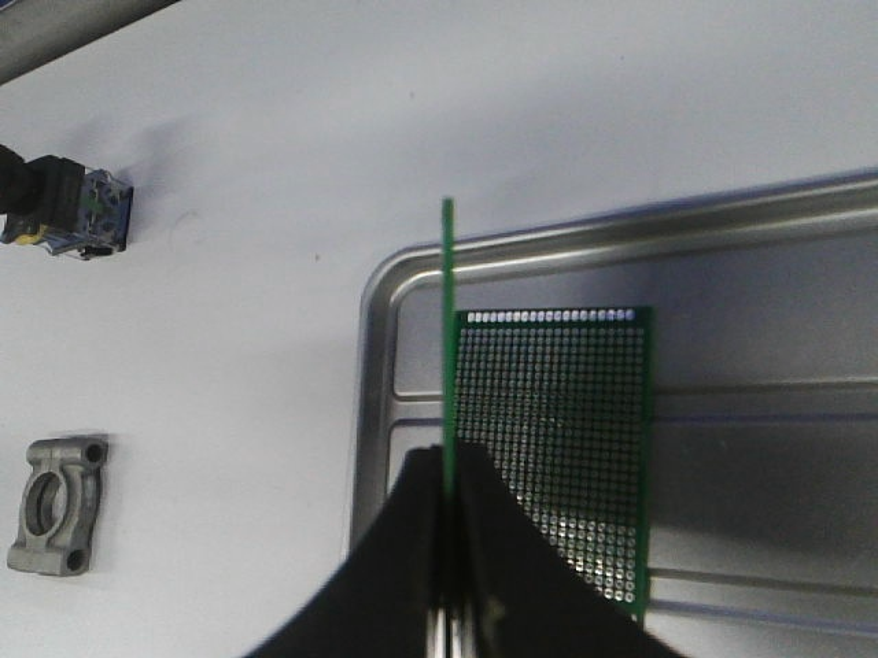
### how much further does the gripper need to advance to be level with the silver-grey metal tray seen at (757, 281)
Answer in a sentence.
The forward offset of the silver-grey metal tray from the gripper's fingertips along the tool axis is 67mm.

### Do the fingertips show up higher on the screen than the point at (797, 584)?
Yes.

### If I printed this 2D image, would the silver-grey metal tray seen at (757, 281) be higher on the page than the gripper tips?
Yes.

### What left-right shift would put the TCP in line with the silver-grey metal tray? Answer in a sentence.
To line the gripper up with the silver-grey metal tray, it needs to move 78mm right.

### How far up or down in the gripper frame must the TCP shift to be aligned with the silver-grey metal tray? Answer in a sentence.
From the hand camera's perspective, the silver-grey metal tray is offset from the gripper centerline by 18mm up.

